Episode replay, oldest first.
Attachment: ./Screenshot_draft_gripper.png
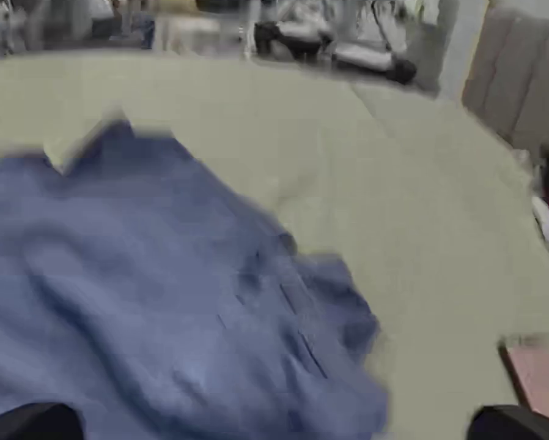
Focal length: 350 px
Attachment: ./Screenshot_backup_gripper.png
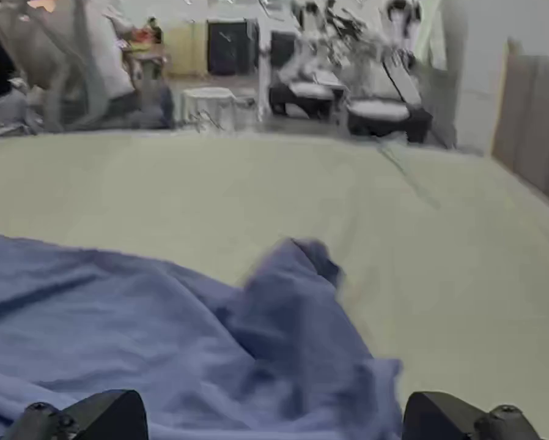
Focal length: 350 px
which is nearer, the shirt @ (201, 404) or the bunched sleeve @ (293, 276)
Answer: shirt
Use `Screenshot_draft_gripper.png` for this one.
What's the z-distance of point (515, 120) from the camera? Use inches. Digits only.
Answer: 27.8
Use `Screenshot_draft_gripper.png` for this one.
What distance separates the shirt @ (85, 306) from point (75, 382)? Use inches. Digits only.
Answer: 2.2
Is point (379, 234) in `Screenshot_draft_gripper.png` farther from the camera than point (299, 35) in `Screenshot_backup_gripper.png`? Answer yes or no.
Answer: no
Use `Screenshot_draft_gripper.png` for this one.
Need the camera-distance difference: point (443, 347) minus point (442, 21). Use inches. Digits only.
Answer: -91.2
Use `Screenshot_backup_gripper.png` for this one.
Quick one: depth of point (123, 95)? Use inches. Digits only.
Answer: 52.1
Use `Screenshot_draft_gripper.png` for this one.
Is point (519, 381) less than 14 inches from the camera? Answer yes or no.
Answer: yes
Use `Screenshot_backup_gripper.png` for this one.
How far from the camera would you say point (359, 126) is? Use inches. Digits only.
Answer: 107.2
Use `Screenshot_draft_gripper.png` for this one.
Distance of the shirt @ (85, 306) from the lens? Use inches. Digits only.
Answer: 8.7
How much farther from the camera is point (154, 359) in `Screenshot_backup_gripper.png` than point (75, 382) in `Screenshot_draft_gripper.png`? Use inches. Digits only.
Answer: 3.2
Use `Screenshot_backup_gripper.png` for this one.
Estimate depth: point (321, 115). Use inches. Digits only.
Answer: 138.5
